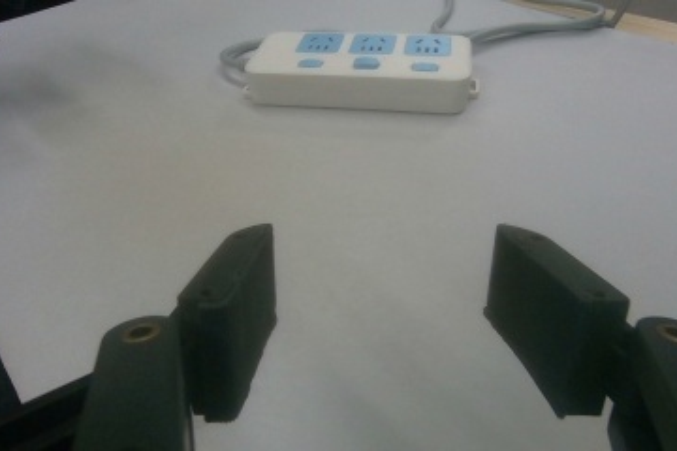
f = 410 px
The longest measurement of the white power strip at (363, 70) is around 16.2 centimeters.
